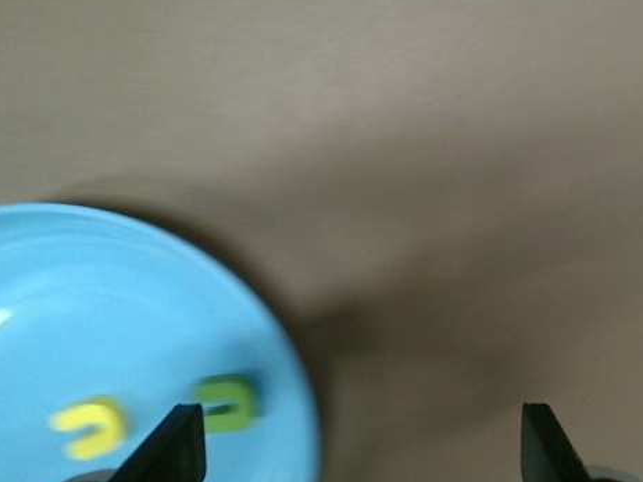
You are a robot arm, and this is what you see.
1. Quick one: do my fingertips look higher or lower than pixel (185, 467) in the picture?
higher
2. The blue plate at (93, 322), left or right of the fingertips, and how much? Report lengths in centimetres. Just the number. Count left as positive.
+11.8
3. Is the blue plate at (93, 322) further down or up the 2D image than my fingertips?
up
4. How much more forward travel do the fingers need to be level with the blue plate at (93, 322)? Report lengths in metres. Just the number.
0.062
